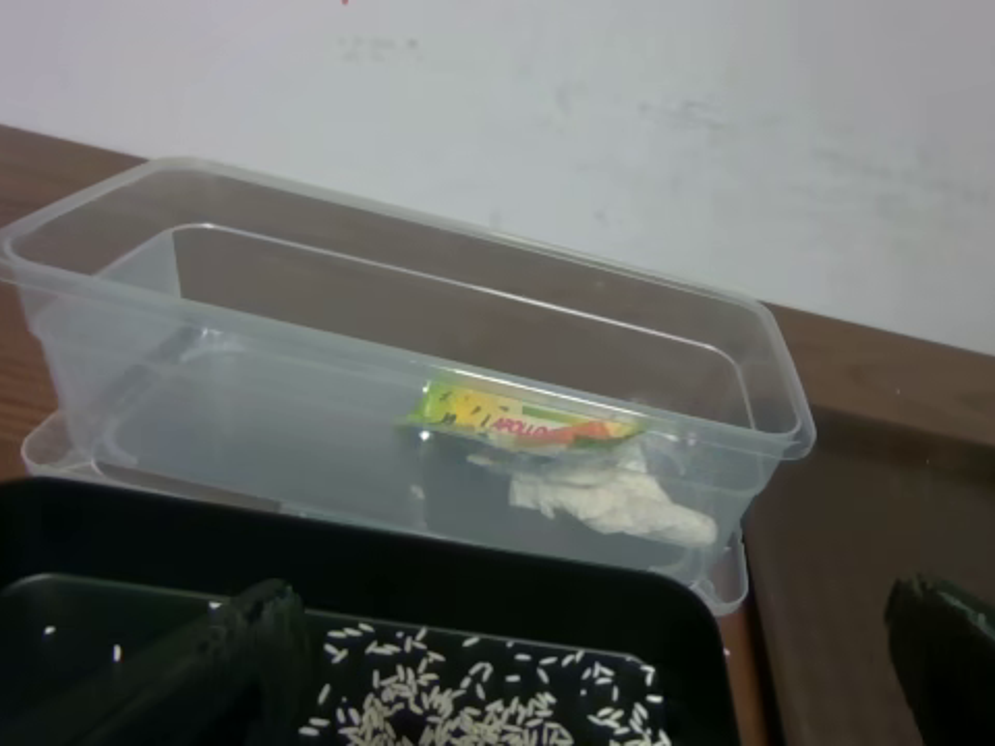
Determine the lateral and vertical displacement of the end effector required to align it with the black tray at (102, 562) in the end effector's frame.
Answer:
18.0 centimetres to the left and 9.7 centimetres down
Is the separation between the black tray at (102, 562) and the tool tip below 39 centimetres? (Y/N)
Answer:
Y
